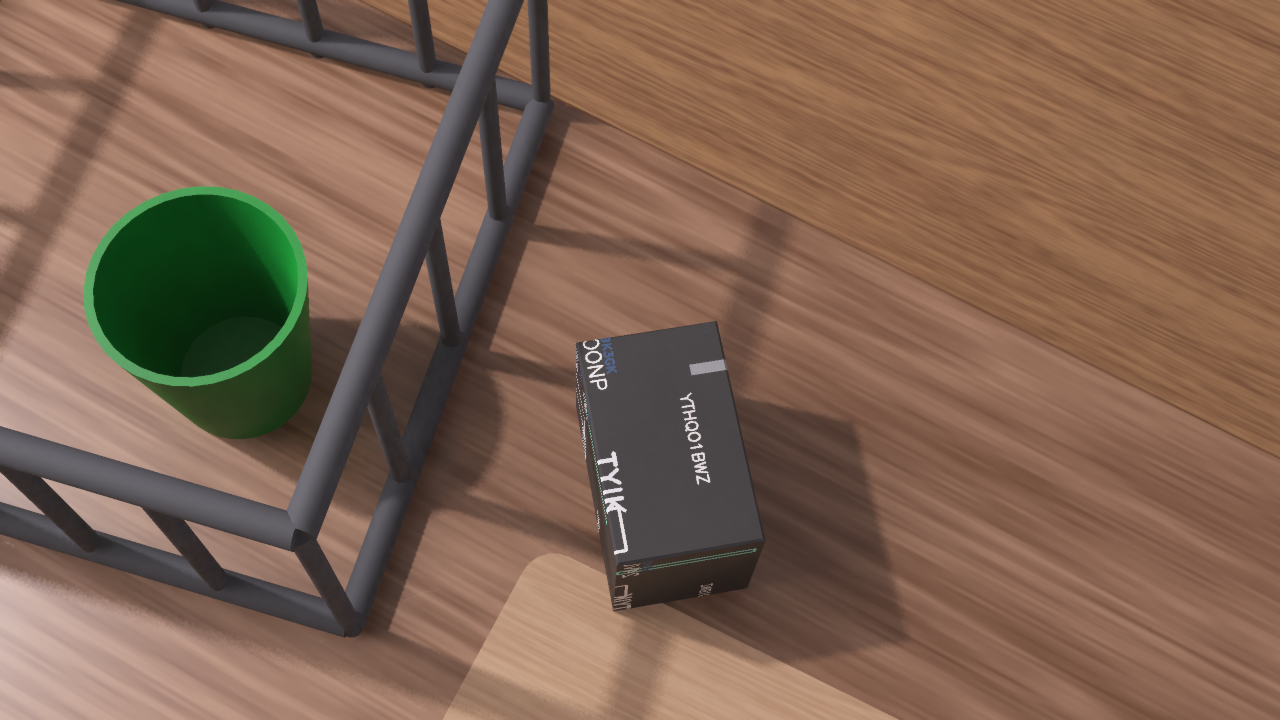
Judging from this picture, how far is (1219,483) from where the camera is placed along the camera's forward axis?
0.574 m

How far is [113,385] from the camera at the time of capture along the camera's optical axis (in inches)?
22.57

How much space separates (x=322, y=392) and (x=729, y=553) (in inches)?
6.62

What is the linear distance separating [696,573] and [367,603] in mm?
112

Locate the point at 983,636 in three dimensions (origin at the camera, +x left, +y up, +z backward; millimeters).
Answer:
(-119, -96, -549)

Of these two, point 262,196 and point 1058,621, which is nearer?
point 1058,621

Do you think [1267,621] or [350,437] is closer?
[350,437]

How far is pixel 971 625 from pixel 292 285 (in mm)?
261

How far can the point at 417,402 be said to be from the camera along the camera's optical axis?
1.848 ft

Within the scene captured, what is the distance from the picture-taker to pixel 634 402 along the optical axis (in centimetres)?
51.2

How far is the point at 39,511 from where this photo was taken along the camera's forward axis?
1.819 feet

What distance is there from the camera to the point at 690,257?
601 millimetres

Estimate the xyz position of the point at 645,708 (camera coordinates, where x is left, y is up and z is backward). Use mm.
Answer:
(-2, -117, -535)

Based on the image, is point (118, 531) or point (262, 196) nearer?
point (118, 531)

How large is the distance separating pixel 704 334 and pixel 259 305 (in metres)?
0.167

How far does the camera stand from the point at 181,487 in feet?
1.434

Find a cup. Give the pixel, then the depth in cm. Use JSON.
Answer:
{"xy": [206, 308], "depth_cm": 57.0}

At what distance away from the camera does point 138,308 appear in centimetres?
53.6
